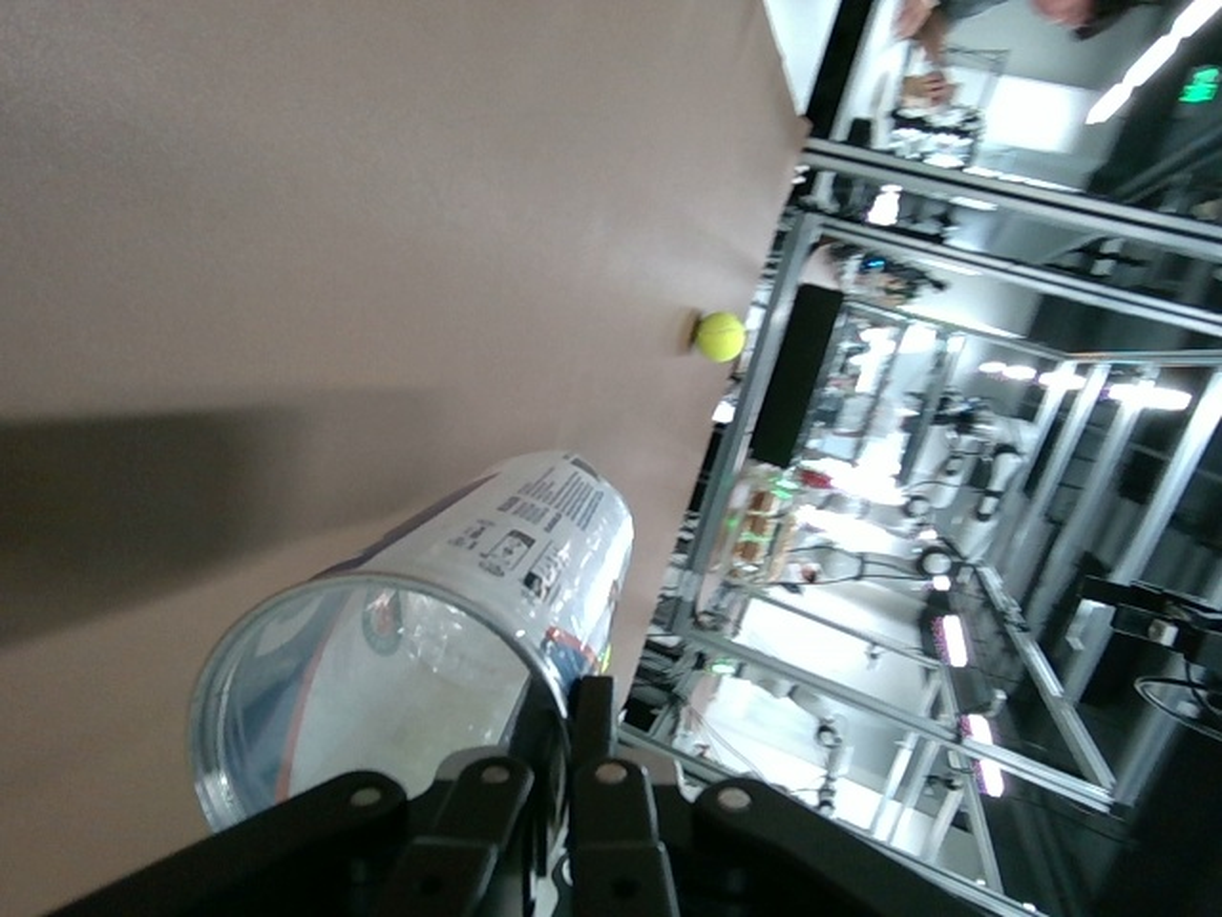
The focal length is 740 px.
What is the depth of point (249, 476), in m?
0.32
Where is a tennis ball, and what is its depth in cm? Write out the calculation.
Location: (718, 333)
Opposite edges: (703, 318), (738, 353)
Span in pixels = √((738 − 703)² + (353 − 318)²) = 49 px
True span ≈ 6.8 cm
Depth = focal length × true span ÷ span in pixels = 740 × 6.8 ÷ 49 = 102.7 cm
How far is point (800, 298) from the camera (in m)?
1.95
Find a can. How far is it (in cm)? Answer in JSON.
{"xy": [401, 660], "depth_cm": 20.8}
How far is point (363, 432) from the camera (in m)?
0.39
